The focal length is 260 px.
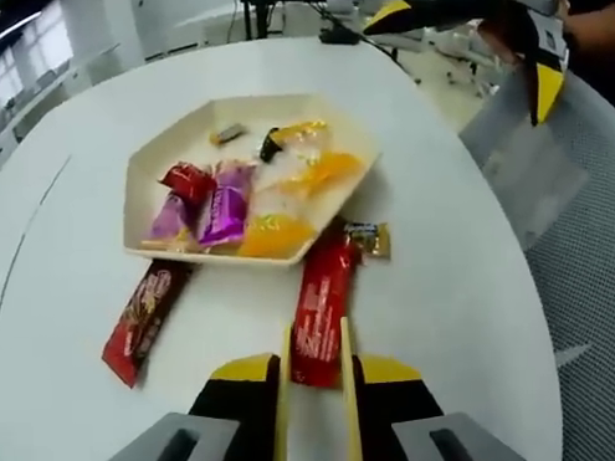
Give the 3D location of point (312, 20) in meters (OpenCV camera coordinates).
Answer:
(0.035, -1.914, 1.824)

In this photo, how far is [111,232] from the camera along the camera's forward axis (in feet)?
0.633

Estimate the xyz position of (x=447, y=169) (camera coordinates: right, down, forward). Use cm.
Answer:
(13.9, -6.2, 23.0)

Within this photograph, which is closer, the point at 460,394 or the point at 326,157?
the point at 460,394

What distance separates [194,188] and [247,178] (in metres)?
0.047

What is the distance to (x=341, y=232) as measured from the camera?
0.577ft

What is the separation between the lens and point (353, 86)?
0.339 m

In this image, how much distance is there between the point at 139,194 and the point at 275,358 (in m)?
0.180

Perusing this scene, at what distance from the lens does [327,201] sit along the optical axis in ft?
0.616

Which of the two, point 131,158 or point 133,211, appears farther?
point 131,158

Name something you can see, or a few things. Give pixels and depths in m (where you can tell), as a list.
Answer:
- white round table [31, 322]
- cream hexagonal tray [143, 185]: 0.203 m
- long red foil-wrapped snack bar [324, 302]: 0.145 m

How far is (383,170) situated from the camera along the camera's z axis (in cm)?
22.6

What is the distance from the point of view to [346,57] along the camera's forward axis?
433 mm

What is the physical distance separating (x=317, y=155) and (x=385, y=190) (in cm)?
6.4

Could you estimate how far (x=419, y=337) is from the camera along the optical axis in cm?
14.0

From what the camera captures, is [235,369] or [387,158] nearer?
[235,369]

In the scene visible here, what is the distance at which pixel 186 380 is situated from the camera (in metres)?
0.126

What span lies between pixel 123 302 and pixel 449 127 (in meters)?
0.385
